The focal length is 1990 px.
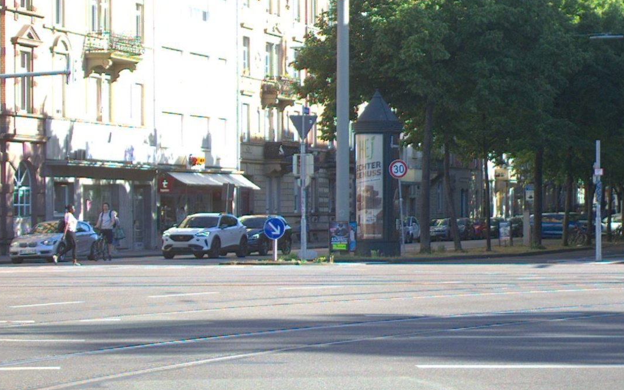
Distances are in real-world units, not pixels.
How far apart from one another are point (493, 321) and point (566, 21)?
1869 inches

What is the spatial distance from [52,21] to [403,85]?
14119mm

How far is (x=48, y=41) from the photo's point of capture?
75.5m

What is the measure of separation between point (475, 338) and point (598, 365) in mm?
2765

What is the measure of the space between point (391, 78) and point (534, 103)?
5267mm

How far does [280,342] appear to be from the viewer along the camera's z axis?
19485 millimetres

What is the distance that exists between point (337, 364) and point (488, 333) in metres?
3.91

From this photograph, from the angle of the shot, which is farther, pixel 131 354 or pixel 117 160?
pixel 117 160

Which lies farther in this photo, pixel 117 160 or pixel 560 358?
pixel 117 160

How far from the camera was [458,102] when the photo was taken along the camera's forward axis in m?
71.2

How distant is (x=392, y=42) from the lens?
68.7m

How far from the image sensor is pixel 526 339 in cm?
1996

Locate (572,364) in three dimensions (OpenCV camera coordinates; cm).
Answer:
(227, 147, 1732)

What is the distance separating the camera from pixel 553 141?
78798mm

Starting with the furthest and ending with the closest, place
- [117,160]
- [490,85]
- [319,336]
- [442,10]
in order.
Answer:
[117,160] > [490,85] > [442,10] > [319,336]

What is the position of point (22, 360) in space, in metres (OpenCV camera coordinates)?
(-2.51, 1.43, 17.39)

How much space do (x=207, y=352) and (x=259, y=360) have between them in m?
0.89

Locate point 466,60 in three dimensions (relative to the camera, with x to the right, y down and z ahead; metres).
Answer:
(5.46, -4.73, 70.60)

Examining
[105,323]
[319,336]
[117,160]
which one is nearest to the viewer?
[319,336]

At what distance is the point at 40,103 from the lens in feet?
245

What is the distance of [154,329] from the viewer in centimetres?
2124

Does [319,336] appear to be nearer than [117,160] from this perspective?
Yes

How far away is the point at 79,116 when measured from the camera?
78006mm
